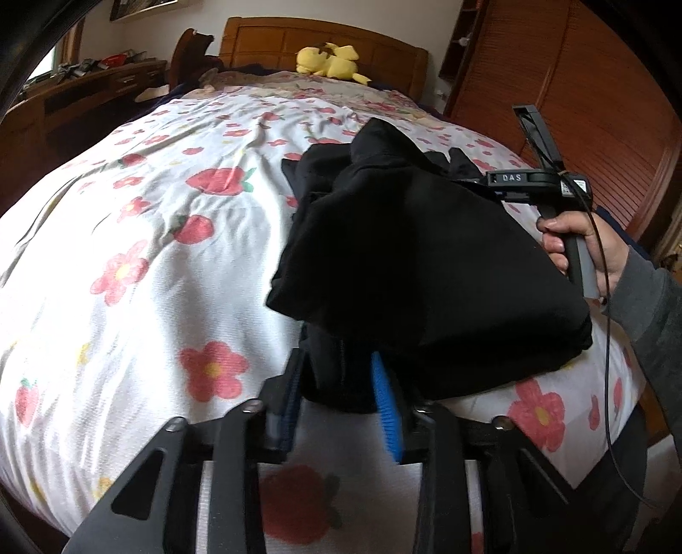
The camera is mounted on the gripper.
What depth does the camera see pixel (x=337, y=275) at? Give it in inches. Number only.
4.1
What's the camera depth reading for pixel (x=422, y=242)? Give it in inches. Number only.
4.7
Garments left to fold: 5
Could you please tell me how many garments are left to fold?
There are 5 garments left to fold.
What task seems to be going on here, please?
Someone seems to be using hand-held grippers to handle or fold a piece of clothing.
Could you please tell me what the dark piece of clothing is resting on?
The bed
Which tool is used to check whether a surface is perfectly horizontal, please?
A spirit level
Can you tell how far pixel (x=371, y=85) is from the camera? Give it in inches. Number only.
55.5
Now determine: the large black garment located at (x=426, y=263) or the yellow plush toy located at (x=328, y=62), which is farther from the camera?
yellow plush toy
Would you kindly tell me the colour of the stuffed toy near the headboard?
The stuffed toy is yellow.
